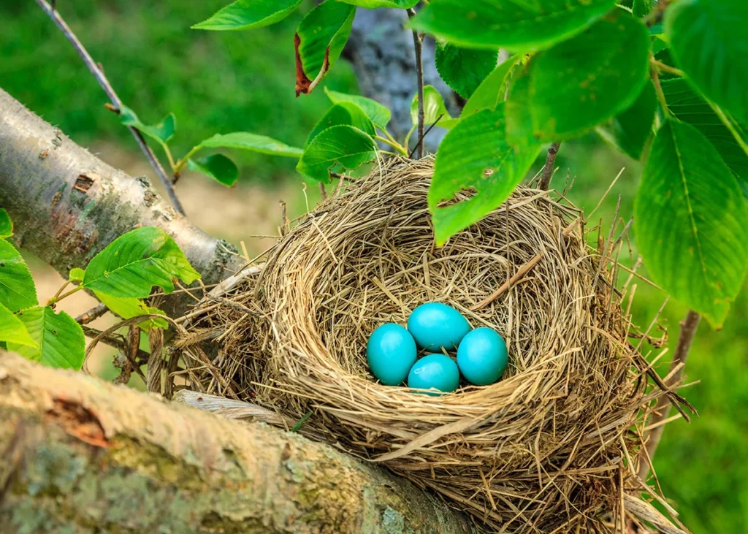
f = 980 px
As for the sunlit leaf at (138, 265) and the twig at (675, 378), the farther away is the twig.
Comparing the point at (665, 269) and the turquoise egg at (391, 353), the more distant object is the turquoise egg at (391, 353).
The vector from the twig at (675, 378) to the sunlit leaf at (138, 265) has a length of 27.4 cm.
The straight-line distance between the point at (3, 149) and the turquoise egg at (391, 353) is 19.5 cm.
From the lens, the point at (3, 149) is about 42.3 cm away.
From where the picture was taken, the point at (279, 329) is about 40.5 cm away.
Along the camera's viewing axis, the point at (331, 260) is 46.5 cm out.
